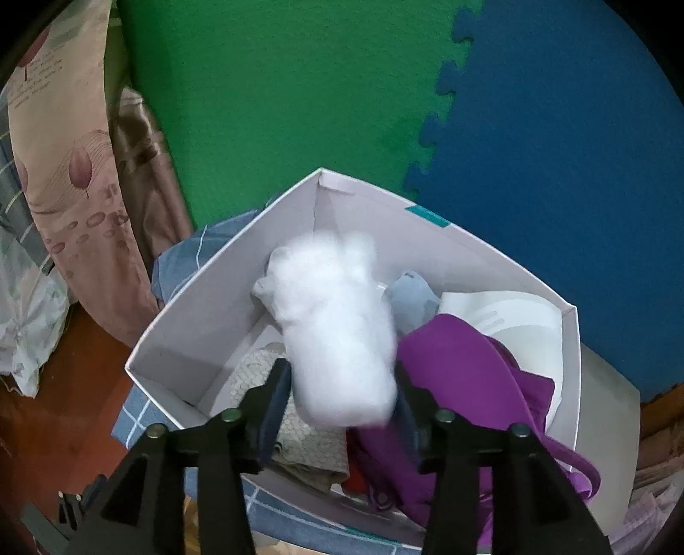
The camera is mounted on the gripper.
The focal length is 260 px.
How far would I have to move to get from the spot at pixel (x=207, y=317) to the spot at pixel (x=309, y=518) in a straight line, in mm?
around 179 millimeters
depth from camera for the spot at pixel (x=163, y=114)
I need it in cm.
around 37.4 centimeters
